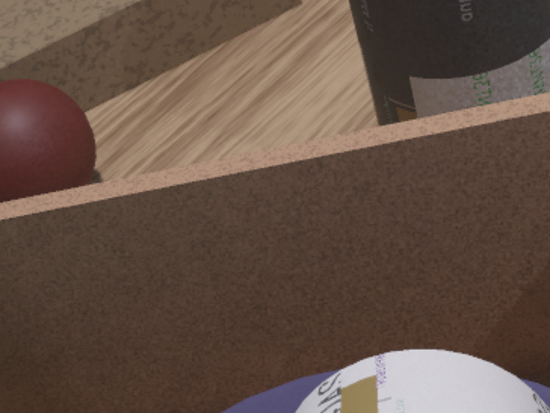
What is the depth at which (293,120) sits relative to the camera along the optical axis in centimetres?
56.9

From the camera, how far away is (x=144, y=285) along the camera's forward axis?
0.394m

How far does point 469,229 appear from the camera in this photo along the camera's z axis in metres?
0.379

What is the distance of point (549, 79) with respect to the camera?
459mm

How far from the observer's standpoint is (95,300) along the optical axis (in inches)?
15.67
